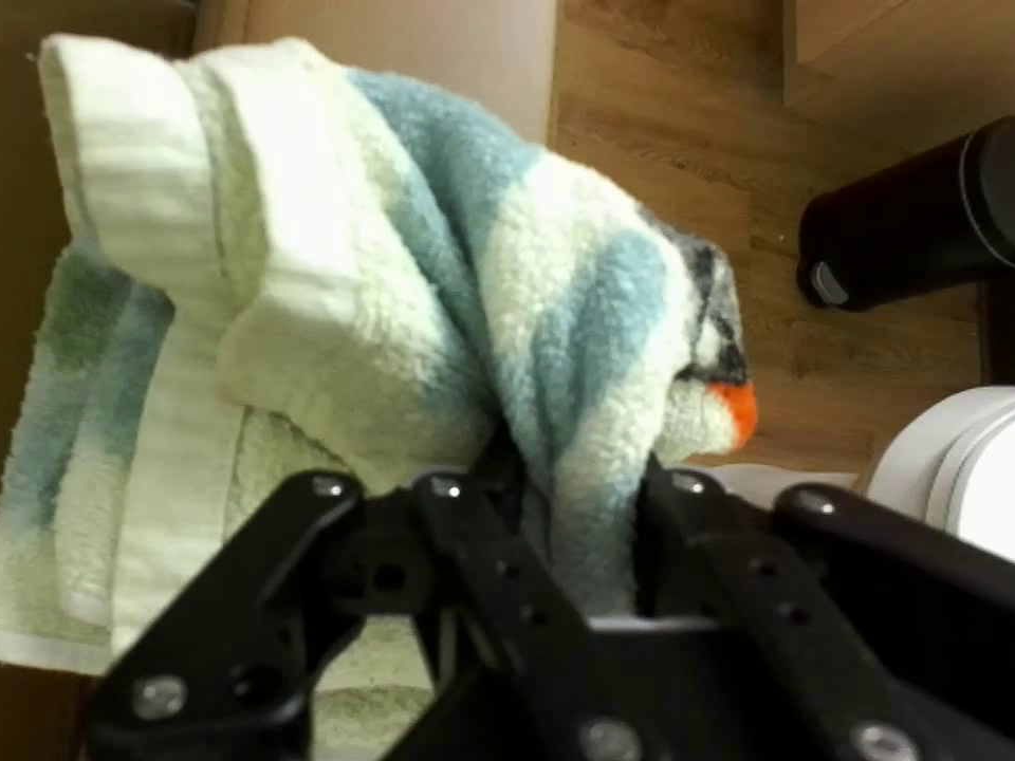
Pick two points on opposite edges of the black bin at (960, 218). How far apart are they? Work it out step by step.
Physical size ≈ 18.9 cm
Edge pixels: (922, 153), (953, 284)
Apparent size = √((953 - 922)² + (284 - 153)²) = 135 px
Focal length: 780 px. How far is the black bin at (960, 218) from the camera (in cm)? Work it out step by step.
Depth = focal length · physical size / apparent size = 780 · 18.9 / 135 = 109.2 cm
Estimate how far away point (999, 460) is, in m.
0.667
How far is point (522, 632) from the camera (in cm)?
8.8
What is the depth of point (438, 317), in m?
0.148
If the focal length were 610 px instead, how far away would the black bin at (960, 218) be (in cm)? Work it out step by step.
Depth = focal length · physical size / apparent size = 610 · 18.9 / 135 = 85.4 cm
